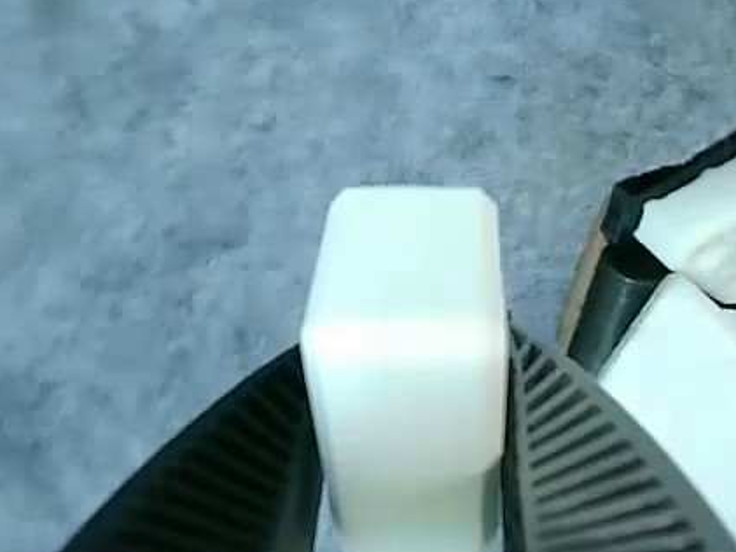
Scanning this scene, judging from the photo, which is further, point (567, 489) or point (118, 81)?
point (118, 81)

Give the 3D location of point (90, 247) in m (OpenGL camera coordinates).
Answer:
(-0.048, 0.005, -0.140)

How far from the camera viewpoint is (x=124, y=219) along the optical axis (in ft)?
0.457

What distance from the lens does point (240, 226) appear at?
14.7 cm

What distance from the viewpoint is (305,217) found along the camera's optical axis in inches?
5.90

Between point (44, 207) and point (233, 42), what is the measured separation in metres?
0.041

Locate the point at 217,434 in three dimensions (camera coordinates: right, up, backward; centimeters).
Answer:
(-1.9, -2.0, -10.3)

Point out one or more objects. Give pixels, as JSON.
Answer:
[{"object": "white block", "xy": [402, 315]}]

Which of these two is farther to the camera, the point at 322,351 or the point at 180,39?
the point at 180,39

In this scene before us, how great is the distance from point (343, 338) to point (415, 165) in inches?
2.44

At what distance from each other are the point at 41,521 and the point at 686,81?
16.3 cm

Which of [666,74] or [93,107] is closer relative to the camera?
[93,107]

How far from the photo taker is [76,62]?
12.2 cm

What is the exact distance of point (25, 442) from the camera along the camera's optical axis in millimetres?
161

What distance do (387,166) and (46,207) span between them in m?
0.059

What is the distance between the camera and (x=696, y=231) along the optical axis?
0.547 ft

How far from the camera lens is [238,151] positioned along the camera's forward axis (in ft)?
0.453

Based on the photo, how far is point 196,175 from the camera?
5.45 inches
